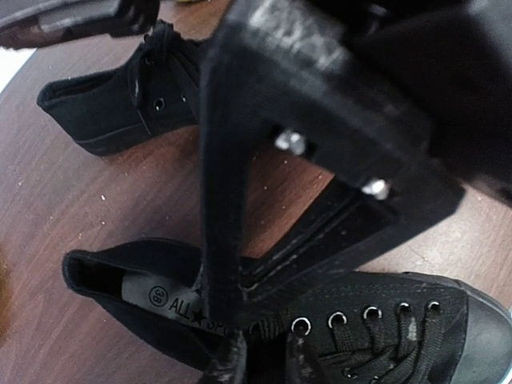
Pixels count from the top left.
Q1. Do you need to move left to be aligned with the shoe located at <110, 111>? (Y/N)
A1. Y.

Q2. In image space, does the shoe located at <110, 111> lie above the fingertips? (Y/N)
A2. Y.

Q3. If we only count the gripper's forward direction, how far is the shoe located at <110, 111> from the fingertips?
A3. Approximately 10.7 centimeters.

